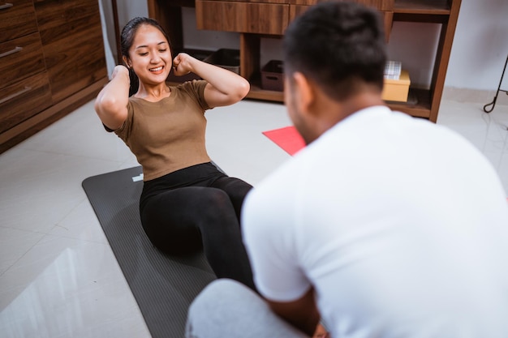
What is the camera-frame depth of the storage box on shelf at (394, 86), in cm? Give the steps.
Edge pixels: (401, 70), (401, 102)
Physical span across the line of sight: about 20.1 cm
Apparent span = 102 - 70 = 32 px
Focal length: about 450 px
Depth = focal length * physical span / apparent span = 450 * 20.1 / 32 = 282.7 cm
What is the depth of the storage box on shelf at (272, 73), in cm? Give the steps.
Edge pixels: (272, 59), (272, 90)
Physical span across the line of sight: about 21.3 cm
Apparent span = 90 - 59 = 31 px
Depth = focal length * physical span / apparent span = 450 * 21.3 / 31 = 309.2 cm
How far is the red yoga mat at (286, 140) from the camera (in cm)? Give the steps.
Edge pixels: (263, 131), (293, 155)
Physical span across the line of sight: about 22.1 cm
Apparent span = sqrt((293 - 263)^2 + (155 - 131)^2) = 38 px
Depth = focal length * physical span / apparent span = 450 * 22.1 / 38 = 261.7 cm
